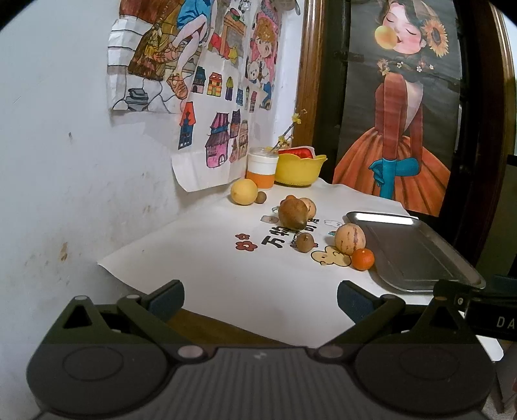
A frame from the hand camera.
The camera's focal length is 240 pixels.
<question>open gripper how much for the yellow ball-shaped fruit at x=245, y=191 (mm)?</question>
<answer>58 mm.</answer>
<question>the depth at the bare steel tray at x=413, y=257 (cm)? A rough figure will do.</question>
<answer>36 cm.</answer>
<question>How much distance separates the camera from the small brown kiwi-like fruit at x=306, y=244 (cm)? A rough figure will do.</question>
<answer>34 cm.</answer>
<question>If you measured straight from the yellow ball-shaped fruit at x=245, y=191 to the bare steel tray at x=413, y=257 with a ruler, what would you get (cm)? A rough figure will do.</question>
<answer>35 cm.</answer>
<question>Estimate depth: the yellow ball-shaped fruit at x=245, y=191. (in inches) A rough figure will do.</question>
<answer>20 in.</answer>
